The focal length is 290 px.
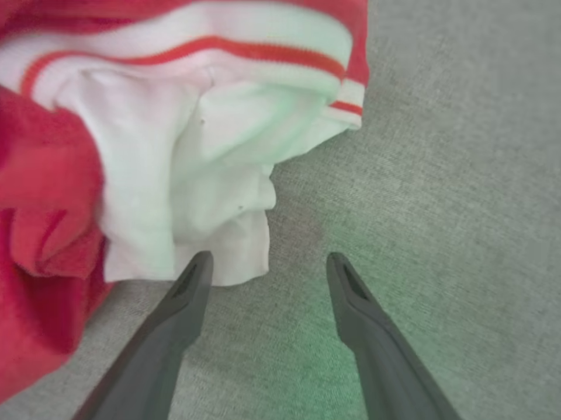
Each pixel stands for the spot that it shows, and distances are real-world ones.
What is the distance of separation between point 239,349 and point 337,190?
7.8cm

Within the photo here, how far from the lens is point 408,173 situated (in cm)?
13.1

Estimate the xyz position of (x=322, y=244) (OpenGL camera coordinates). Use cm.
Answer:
(1.8, -1.5, -12.1)

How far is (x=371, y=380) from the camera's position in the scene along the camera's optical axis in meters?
0.069

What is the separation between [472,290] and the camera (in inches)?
4.73

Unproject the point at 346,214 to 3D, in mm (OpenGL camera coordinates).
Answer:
(28, -2, -125)

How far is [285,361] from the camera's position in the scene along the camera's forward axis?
110mm

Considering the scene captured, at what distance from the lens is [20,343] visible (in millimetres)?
70

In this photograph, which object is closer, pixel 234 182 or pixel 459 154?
pixel 234 182

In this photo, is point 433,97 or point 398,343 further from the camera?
point 433,97

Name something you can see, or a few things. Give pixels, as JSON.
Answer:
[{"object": "bunched white sleeve", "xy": [184, 151]}]

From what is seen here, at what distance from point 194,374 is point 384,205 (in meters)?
0.105

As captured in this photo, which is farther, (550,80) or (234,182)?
(550,80)

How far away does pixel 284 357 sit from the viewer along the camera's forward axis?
0.110 m

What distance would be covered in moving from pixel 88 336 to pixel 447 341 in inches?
5.74

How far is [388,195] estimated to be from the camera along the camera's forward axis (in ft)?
0.419

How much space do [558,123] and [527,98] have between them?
1.9 cm

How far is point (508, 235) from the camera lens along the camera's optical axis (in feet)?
0.416
